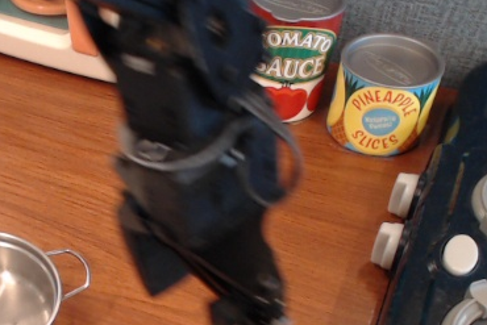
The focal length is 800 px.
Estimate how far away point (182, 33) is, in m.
0.251
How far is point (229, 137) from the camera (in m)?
0.269
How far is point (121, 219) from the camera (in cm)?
33.9
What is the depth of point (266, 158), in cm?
29.1
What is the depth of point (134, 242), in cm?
34.2
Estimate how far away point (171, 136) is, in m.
0.263
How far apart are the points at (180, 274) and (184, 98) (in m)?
0.137
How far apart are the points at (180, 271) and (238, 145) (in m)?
0.105
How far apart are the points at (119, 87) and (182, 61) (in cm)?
2.7
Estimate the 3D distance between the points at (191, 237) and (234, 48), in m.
0.075
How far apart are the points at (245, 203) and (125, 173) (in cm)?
5.7
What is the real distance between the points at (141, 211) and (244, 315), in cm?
7.1
